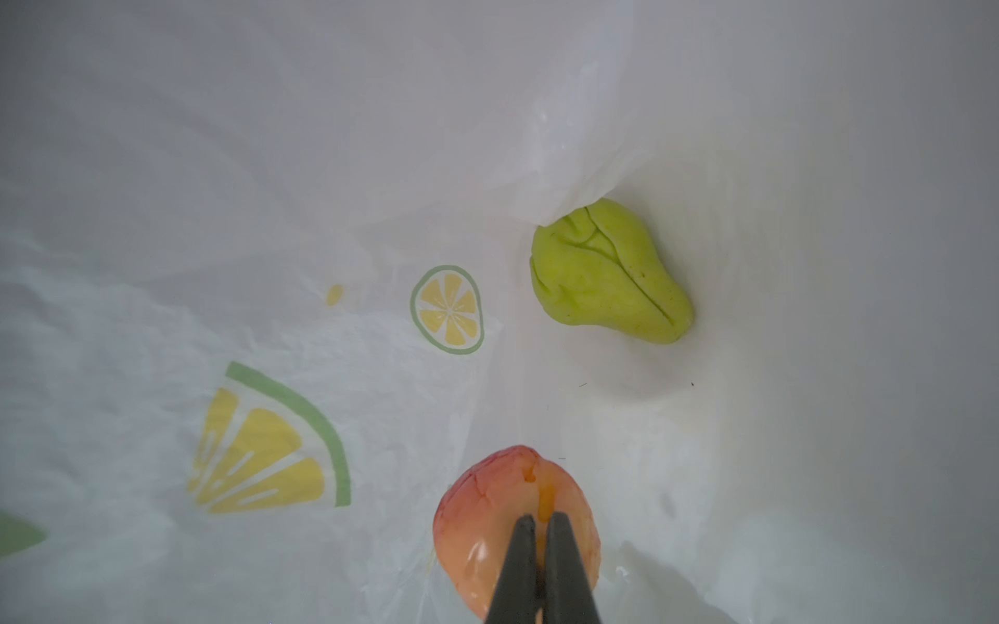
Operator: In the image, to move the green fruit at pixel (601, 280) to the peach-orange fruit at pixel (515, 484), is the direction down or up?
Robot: Down.
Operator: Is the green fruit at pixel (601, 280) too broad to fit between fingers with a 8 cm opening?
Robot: No.
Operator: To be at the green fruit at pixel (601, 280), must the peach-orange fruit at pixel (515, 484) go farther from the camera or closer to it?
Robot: Farther.
